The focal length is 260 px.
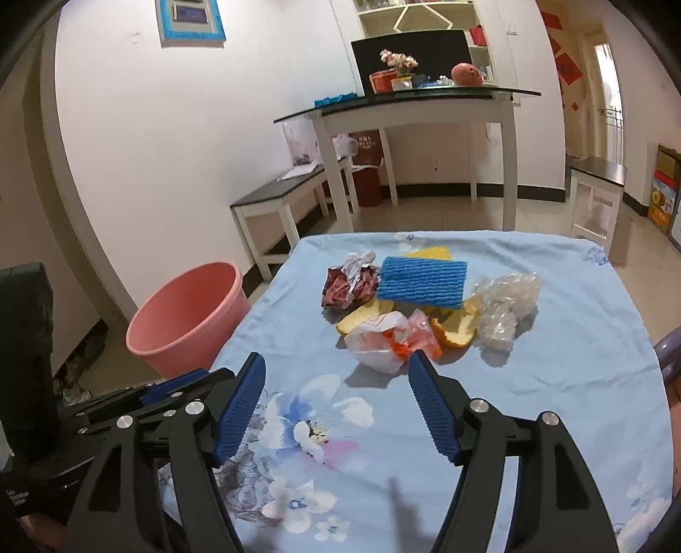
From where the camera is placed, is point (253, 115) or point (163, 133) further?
point (253, 115)

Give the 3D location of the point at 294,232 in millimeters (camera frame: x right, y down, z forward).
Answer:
(-194, -248, 1130)

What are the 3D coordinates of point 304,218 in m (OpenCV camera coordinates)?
(-0.240, -0.490, 1.765)

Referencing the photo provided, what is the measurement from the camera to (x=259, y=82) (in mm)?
1153

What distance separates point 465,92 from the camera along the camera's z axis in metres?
0.493

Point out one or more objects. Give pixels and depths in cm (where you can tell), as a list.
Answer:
- blue flowered tablecloth (574, 360)
- blue ribbed foam sleeve (422, 281): 24.8 cm
- crumpled red wrapper (344, 286): 30.0 cm

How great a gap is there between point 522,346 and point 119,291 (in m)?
1.104

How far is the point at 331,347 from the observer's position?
0.266m

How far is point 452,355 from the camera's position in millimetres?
217

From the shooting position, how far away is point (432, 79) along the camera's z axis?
1070 millimetres

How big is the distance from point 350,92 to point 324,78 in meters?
0.237

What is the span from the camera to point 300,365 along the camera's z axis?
254mm

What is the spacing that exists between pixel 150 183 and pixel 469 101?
1090mm

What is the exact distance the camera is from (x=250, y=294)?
128.4 centimetres

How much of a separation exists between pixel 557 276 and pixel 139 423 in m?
0.396

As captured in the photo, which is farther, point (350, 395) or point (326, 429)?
point (350, 395)

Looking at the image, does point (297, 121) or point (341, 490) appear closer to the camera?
point (341, 490)

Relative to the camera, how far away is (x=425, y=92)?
0.535m
